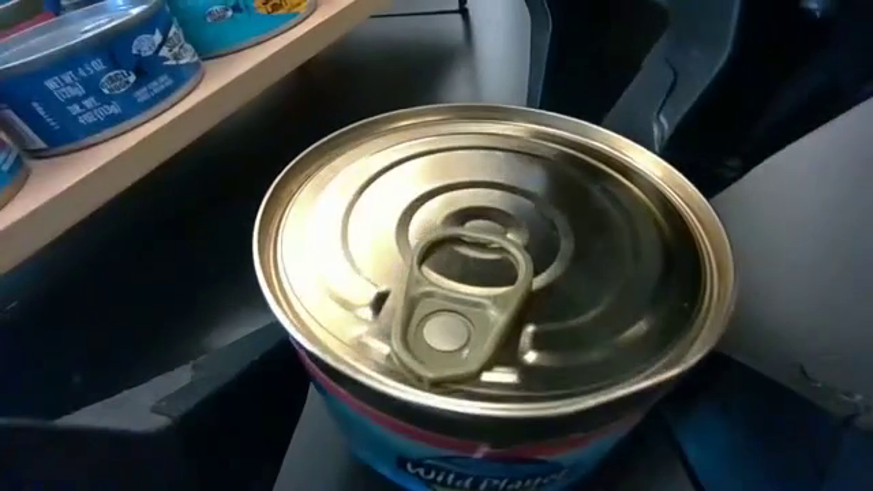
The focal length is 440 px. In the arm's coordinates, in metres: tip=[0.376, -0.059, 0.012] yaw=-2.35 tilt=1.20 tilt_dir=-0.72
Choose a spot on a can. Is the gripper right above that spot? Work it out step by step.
Can: at (493, 285)
Where the gripper would land: (481, 327)
Error right in the image ~ 0.005 m
Error up in the image ~ -0.016 m (measured parallel to the ground, though from here the point appears above the landing spot)
Image right, in the arm's axes = (cos(yaw), sin(yaw)) = (cos(-2.35), sin(-2.35)) = (-0.703, -0.711)
Image up, in the arm's axes = (-sin(yaw), cos(yaw)) = (0.711, -0.703)
Move = error right * image right + error up * image up = 0.005 * (-0.703, -0.711) + (-0.016) * (0.711, -0.703) = (-0.015, 0.008) m
Goal = tip + move = (0.376, -0.059) + (-0.015, 0.008) = (0.361, -0.051) m
Distance to move = sqrt((-0.015)**2 + 0.008**2) = 0.017 m
Lined up (within 0.02 m)? 0.017 < 0.02, so yes
